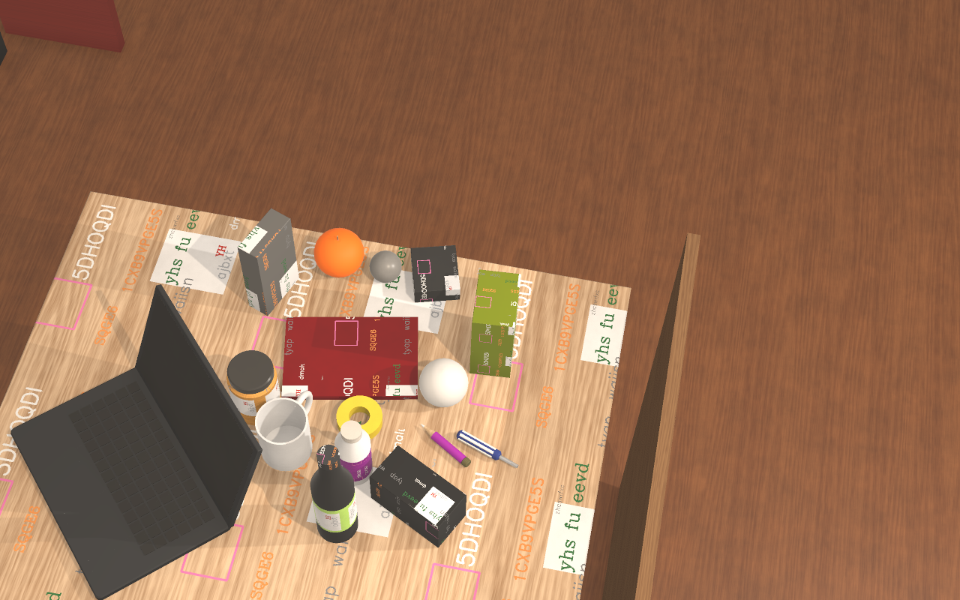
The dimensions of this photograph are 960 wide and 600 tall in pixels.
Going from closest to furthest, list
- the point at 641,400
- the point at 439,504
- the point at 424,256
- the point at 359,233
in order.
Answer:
the point at 439,504, the point at 424,256, the point at 641,400, the point at 359,233

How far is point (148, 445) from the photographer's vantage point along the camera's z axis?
2.14 meters

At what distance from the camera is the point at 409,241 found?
3.30 meters

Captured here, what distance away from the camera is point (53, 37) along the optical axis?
3.57 meters

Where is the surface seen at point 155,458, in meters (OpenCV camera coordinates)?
(-0.479, 0.234, 2.130)

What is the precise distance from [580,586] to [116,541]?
0.67m

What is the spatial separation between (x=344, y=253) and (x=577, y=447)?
475mm

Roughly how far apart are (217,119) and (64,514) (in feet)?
5.17

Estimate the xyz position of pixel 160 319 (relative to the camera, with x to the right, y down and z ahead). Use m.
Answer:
(-0.465, 0.029, 2.097)

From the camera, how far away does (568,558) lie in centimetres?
208.0

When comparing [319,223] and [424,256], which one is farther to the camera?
[319,223]

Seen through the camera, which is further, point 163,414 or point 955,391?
point 955,391

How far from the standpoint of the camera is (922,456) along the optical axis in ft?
10.00

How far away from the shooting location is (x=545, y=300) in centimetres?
231.0

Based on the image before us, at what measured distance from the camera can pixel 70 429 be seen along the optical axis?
215.2cm

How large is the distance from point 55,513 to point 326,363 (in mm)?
455

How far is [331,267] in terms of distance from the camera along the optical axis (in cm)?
227.2
